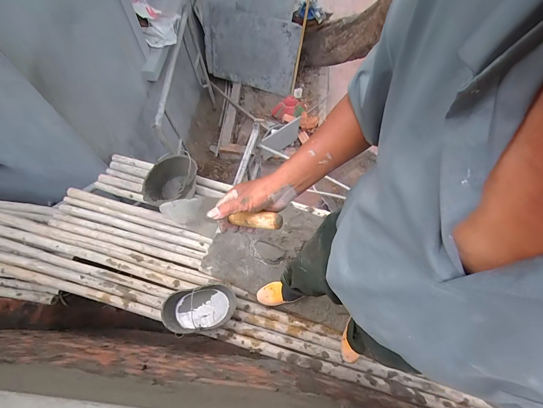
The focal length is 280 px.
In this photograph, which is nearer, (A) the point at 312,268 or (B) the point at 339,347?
(A) the point at 312,268

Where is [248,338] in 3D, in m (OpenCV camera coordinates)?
(-0.106, 0.630, 1.313)

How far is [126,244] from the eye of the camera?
148.9 centimetres

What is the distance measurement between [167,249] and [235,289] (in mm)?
428

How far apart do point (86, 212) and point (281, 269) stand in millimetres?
1140

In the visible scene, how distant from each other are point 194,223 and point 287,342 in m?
0.969

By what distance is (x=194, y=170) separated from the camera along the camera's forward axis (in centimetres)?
150.8

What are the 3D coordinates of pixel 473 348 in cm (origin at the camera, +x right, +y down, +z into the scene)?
(17.1, 12.2, 23.7)

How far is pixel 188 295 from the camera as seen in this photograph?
123.2 cm

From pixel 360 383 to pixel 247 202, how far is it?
47.95 inches

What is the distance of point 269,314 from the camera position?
1.380 m

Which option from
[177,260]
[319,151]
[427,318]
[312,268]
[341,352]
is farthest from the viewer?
[177,260]

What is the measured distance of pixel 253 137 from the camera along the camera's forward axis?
190.5 cm

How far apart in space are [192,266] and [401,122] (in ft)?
4.446

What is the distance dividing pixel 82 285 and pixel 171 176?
0.702 metres

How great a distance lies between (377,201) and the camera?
0.306 metres

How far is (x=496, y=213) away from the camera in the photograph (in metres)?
0.187

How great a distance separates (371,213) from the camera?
33.9 centimetres

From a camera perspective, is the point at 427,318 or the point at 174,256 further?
the point at 174,256

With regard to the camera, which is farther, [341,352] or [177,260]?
[177,260]

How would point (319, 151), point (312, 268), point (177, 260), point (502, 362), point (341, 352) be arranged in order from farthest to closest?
1. point (177, 260)
2. point (341, 352)
3. point (312, 268)
4. point (319, 151)
5. point (502, 362)

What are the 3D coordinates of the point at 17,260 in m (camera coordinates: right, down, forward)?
(-1.308, 0.291, 1.446)

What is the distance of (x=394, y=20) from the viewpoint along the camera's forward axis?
0.257m
